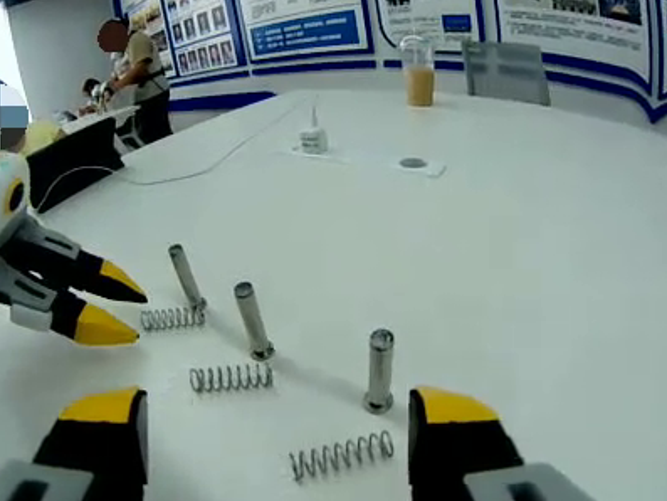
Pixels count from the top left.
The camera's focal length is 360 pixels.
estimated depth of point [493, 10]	1.5 meters
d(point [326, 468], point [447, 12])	2.2 meters
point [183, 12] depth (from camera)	2.7 meters
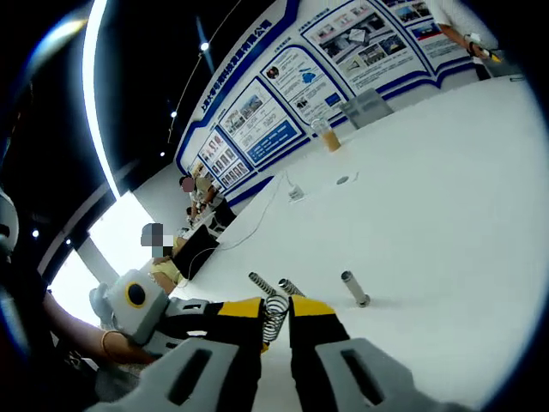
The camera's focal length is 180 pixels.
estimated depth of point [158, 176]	4.1 meters
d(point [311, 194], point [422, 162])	0.3 meters
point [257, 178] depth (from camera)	3.3 meters
